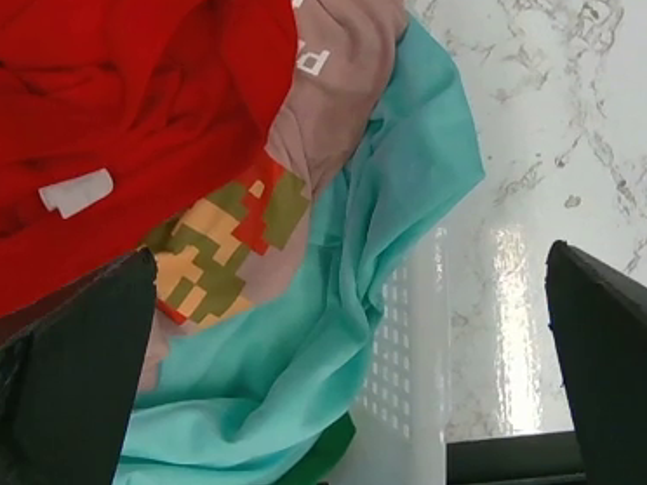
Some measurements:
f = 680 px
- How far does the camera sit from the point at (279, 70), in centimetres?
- 27.7 centimetres
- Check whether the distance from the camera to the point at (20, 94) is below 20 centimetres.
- no
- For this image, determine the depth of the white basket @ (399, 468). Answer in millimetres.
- 326 millimetres
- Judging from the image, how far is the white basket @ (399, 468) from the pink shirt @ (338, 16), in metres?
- 0.207 metres
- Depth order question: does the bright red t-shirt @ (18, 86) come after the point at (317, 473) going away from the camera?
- no
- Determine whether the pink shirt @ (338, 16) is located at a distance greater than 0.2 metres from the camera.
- yes
